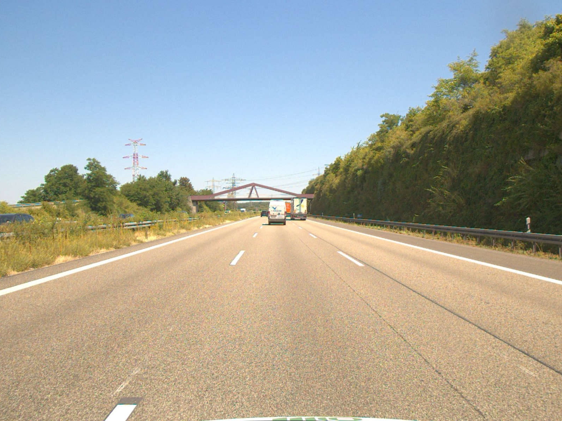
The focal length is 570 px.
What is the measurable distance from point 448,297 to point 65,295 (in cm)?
690

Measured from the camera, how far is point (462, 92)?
4519 cm

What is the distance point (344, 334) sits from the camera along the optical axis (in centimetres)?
710

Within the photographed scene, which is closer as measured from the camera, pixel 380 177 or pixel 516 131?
pixel 516 131

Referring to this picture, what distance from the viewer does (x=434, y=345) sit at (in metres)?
6.54

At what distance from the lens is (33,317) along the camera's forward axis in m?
8.00

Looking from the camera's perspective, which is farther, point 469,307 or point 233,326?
point 469,307

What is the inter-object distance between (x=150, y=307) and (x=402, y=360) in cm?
449

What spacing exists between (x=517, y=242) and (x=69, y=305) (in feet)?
66.0

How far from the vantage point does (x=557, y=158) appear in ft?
88.4

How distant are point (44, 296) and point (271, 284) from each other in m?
4.40

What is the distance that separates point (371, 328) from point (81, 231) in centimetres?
1682

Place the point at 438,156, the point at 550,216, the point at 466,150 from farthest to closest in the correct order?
the point at 438,156
the point at 466,150
the point at 550,216

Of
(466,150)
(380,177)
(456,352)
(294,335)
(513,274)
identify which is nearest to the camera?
(456,352)

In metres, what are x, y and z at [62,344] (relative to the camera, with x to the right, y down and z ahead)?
(-2.49, 1.46, 6.50)

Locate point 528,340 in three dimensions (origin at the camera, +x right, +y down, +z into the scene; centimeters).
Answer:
(300, 150, 685)

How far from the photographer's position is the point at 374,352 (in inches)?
249

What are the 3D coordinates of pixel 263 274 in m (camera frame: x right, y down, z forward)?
(-0.43, 1.48, 13.82)

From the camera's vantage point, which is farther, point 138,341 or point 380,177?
point 380,177

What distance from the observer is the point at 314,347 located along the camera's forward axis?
254 inches

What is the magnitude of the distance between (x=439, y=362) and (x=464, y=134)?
37205 mm

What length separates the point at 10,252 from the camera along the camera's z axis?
15.8 meters

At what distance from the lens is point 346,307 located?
9057mm
